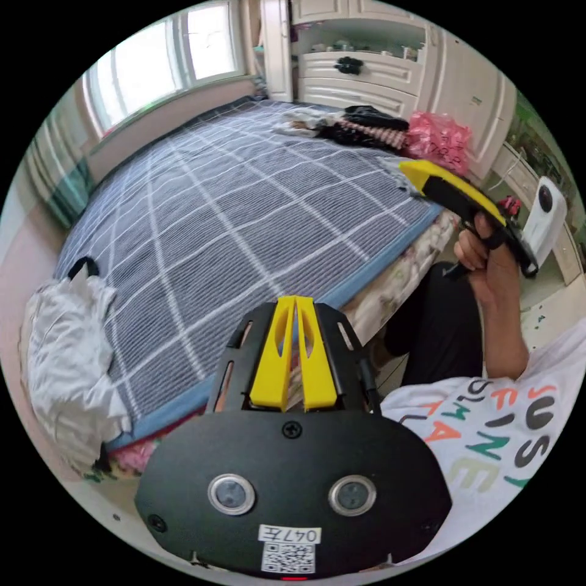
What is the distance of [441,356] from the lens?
0.26 meters

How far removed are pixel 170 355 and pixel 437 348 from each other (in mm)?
518

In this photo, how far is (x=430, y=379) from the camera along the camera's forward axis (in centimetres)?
26.2

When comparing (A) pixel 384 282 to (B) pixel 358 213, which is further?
(B) pixel 358 213

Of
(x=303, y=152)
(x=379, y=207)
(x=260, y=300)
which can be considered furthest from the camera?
(x=303, y=152)

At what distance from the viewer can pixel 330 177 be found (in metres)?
0.44

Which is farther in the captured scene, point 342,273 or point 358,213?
point 358,213

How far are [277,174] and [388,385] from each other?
92.1 cm

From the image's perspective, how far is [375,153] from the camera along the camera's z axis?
1.707 ft

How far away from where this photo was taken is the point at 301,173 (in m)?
0.45

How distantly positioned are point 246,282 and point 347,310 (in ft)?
0.61

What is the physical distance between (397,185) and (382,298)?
1.449 feet

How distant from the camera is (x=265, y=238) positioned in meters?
0.35

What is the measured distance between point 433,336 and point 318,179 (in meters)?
0.51

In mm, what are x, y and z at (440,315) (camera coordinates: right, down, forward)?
(313, 39, 290)

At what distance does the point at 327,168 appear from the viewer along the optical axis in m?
0.46

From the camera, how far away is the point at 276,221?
0.36 meters

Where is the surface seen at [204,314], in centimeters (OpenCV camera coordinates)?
(-16.2, 2.9, 28.1)

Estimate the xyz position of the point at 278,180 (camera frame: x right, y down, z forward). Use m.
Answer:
(-0.050, -0.347, 0.439)

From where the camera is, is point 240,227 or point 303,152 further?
point 303,152

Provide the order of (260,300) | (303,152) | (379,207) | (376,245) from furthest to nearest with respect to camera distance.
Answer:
(303,152), (379,207), (376,245), (260,300)

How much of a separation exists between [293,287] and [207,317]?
16.2 centimetres

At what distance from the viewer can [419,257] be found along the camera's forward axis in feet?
1.13
